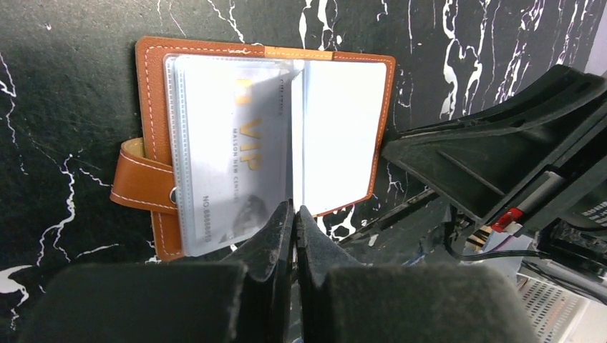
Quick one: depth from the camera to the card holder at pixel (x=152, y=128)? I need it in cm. 13.0 centimetres
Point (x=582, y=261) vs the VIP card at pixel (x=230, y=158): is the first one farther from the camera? Yes
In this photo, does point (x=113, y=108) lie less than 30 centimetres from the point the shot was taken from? Yes
